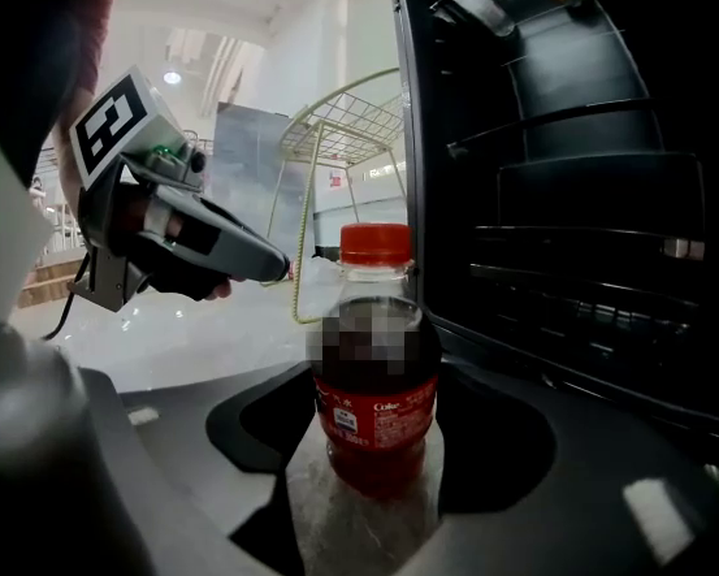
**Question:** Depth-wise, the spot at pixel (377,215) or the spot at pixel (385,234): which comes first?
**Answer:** the spot at pixel (385,234)

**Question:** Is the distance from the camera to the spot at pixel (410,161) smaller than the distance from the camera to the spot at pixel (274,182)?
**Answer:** yes

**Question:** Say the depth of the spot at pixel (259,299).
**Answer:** 20.9 in

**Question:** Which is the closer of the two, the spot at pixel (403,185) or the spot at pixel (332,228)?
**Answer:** the spot at pixel (403,185)

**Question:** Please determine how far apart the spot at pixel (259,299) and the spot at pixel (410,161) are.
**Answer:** 19.9 in

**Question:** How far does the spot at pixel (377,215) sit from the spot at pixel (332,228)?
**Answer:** 12.7 in

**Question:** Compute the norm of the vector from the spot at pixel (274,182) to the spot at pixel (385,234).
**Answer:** 40.8 in

